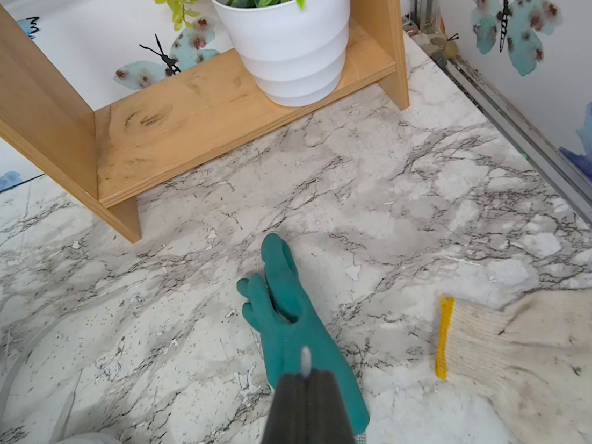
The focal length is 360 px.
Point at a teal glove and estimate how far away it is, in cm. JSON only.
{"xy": [281, 315], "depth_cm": 31.2}
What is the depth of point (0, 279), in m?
0.441
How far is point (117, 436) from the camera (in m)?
0.317
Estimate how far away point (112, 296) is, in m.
0.395
